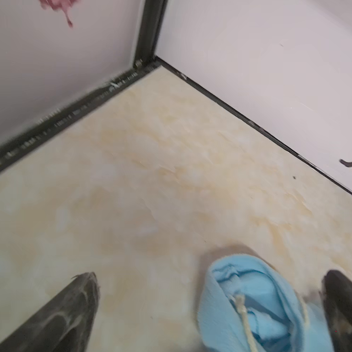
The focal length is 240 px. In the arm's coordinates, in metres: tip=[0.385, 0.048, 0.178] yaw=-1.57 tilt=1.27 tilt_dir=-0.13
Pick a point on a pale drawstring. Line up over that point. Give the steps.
Pale drawstring: at (247, 328)
Where the gripper would land: (131, 350)
Offset right in the picture ≈ 0.099 m
Offset up in the picture ≈ 0.015 m
Picture right, in the arm's axes = (cos(yaw), sin(yaw)) = (cos(-1.57), sin(-1.57)) = (0.001, -1.000)
Picture up, in the arm's axes = (-sin(yaw), cos(yaw)) = (1.000, 0.001)
Move = offset right * picture right + offset up * picture up = 0.099 * (0.001, -1.000) + 0.015 * (1.000, 0.001) = (0.015, -0.099) m
Target = tip + move = (0.385, 0.048) + (0.015, -0.099) = (0.400, -0.051) m
Length of the move = sqrt(0.015^2 + (-0.099)^2) = 0.100 m
Lined up before moving (within 0.02 m)? 0.100 >= 0.02, so no
